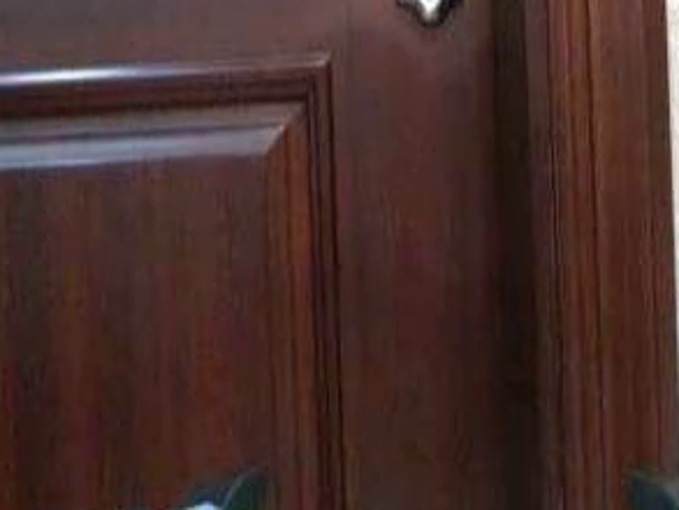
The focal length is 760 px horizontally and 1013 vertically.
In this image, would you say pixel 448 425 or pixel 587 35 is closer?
pixel 587 35

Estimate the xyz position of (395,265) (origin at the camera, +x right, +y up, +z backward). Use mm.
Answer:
(39, -5, -511)

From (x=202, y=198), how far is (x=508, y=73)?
0.21 meters

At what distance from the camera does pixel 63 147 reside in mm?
518

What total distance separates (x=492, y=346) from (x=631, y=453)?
0.395 ft

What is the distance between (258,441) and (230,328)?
6.1 cm

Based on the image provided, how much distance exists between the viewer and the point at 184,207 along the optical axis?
0.52 meters

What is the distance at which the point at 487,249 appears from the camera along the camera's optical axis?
1.647 feet

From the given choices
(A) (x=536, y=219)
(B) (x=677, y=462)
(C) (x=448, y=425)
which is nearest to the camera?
(B) (x=677, y=462)

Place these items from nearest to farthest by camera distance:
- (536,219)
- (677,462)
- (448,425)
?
(677,462), (536,219), (448,425)

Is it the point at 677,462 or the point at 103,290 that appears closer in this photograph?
the point at 677,462

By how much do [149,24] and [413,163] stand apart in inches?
7.51

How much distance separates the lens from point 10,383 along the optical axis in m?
0.52

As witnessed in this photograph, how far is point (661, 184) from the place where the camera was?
39.6 cm

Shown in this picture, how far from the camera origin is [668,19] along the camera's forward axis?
0.41 m

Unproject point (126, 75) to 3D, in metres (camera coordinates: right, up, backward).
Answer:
(-0.140, 0.091, -0.514)

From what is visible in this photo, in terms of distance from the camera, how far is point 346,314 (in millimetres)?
514

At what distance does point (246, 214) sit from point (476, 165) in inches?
6.20

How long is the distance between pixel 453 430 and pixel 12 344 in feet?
0.97

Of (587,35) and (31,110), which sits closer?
(587,35)

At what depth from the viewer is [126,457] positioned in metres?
0.52

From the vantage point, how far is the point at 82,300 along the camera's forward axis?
0.52m

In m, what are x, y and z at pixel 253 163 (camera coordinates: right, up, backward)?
(-0.056, 0.047, -0.515)
